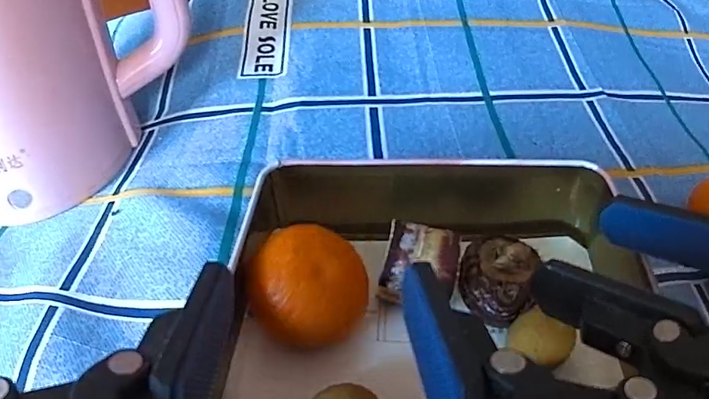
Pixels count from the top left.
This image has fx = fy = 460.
How far is the blue cloth at [657, 86] from where the picture was taken?
Around 11.3 in.

In this image, is the big orange at [305, 280] narrower than 1 in? Answer yes or no.
No.

Which sits closer to the camera, the big orange at [305, 280] or the pink kettle, in this frame?
The big orange.

